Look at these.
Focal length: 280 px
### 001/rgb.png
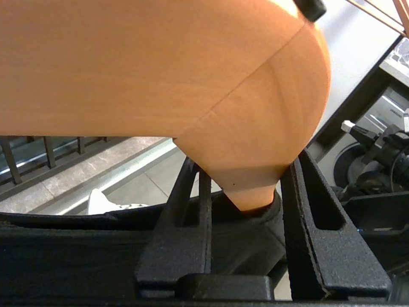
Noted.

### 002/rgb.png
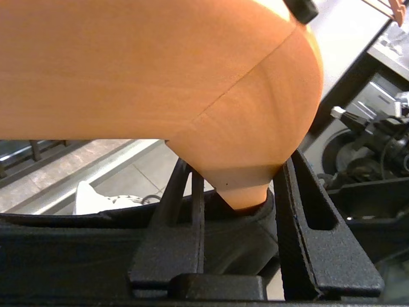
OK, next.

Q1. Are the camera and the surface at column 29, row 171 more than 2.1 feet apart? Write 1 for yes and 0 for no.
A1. 1

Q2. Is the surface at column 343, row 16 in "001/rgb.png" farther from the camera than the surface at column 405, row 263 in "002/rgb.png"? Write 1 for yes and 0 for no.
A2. 0

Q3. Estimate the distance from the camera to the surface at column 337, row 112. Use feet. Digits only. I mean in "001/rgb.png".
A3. 4.8

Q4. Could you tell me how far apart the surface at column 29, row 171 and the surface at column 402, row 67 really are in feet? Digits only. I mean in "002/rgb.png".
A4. 5.7

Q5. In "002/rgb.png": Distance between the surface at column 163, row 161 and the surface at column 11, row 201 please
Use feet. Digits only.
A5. 2.7

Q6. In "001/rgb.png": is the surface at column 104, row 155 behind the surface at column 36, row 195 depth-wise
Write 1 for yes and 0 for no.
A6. 1

